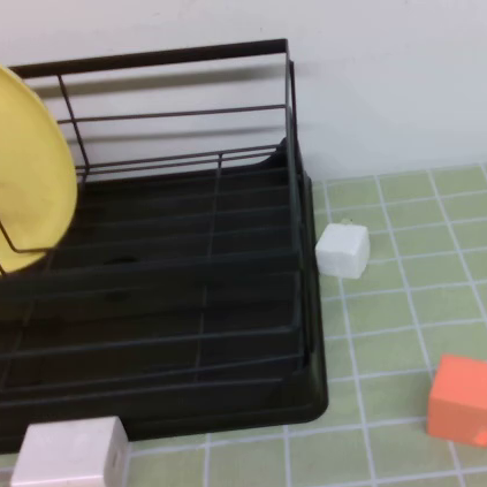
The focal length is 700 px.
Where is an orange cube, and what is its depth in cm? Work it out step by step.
Pixel: (464, 398)
Opposite edges: (455, 441), (470, 359)
Size in the image = √((470 − 455)² + (441 − 359)²) = 83 px
Actual size ≈ 5.0 cm
Depth = focal length × actual size / size in the image = 700 × 5.0 / 83 = 42.2 cm
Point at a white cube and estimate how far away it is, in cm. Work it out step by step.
Pixel: (341, 250)
Opposite edges: (343, 223), (343, 278)
Size in the image = 278 − 223 = 55 px
Actual size ≈ 4.5 cm
Depth = focal length × actual size / size in the image = 700 × 4.5 / 55 = 57.3 cm
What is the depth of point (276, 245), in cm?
55.4
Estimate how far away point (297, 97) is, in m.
0.630
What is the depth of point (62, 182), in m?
0.535
